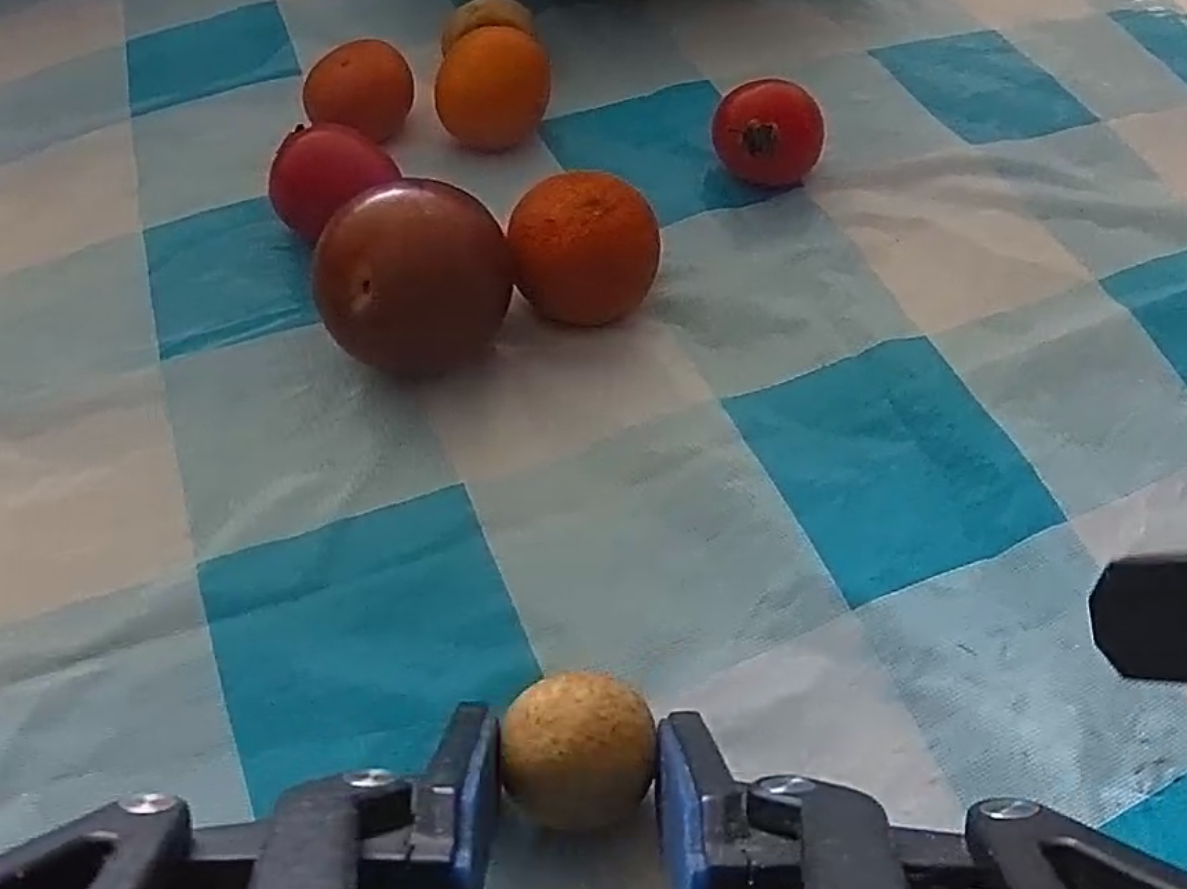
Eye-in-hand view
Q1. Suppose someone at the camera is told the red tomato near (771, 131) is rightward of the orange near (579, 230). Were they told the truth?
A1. yes

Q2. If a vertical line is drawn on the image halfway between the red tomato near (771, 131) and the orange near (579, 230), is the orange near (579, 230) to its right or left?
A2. left

